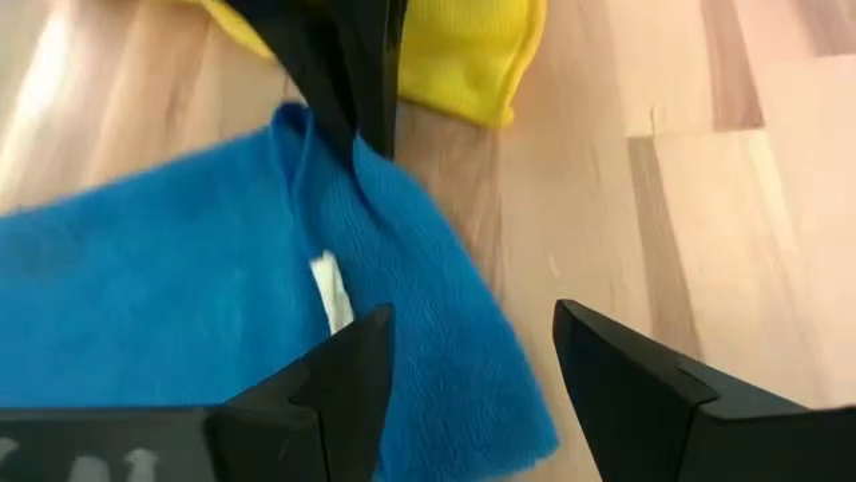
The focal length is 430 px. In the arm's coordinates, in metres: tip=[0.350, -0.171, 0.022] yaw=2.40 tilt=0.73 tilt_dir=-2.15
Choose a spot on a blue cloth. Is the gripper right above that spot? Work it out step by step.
Blue cloth: pixel (162, 308)
Spot straight below the gripper: (477, 339)
Error right in the image ≈ -0.116 m
Error up in the image ≈ 0.014 m
Image right, in the arm's axes = (cos(yaw), sin(yaw)) = (cos(2.40), sin(2.40)) = (-0.737, 0.675)
Image up, in the arm's axes = (-sin(yaw), cos(yaw)) = (-0.675, -0.737)
Move = error right * image right + error up * image up = -0.116 * (-0.737, 0.675) + 0.014 * (-0.675, -0.737) = (0.076, -0.089) m
New position = tip + move = (0.350, -0.171) + (0.076, -0.089) = (0.426, -0.260) m
Length of the move = sqrt(0.076^2 + (-0.089)^2) = 0.117 m
Lined up (within 0.02 m)? 0.117 >= 0.02, so no
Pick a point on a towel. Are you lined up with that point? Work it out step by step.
Towel: pixel (471, 40)
Spot straight below the gripper: (477, 339)
Error right in the image ≈ 0.003 m
Error up in the image ≈ 0.109 m
Image right, in the arm's axes = (cos(yaw), sin(yaw)) = (cos(2.40), sin(2.40)) = (-0.737, 0.675)
Image up, in the arm's axes = (-sin(yaw), cos(yaw)) = (-0.675, -0.737)
Move = error right * image right + error up * image up = 0.003 * (-0.737, 0.675) + 0.109 * (-0.675, -0.737) = (-0.076, -0.078) m
New position = tip + move = (0.350, -0.171) + (-0.076, -0.078) = (0.274, -0.249) m
Length of the move = sqrt((-0.076)^2 + (-0.078)^2) = 0.109 m
Lined up (within 0.02 m)? 0.109 >= 0.02, so no
